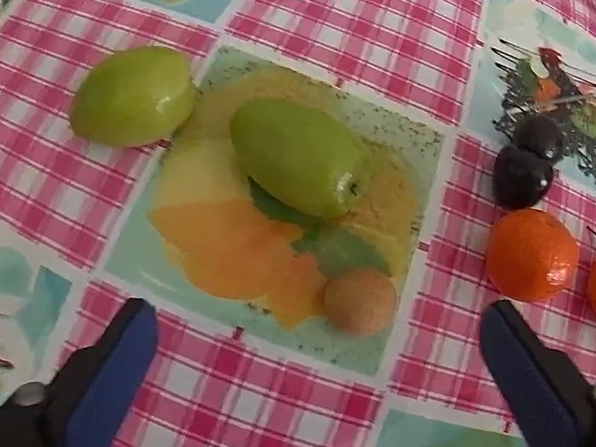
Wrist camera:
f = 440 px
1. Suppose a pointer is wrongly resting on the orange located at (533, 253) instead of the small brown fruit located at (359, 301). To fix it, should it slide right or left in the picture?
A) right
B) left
B
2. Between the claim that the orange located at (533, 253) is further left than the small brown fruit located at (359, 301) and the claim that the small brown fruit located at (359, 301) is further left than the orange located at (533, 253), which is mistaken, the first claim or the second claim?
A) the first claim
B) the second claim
A
